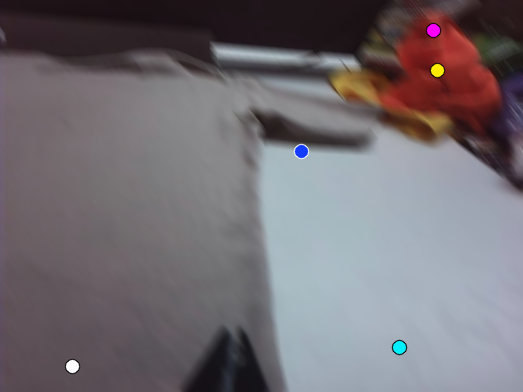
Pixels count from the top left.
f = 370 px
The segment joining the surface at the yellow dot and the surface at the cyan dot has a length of 475mm.
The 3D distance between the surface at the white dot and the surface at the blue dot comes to 334mm.
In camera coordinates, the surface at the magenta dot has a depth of 594mm.
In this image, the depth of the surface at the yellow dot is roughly 578mm.
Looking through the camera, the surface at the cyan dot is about 250mm away.
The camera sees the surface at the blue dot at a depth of 465mm.
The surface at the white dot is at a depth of 210mm.
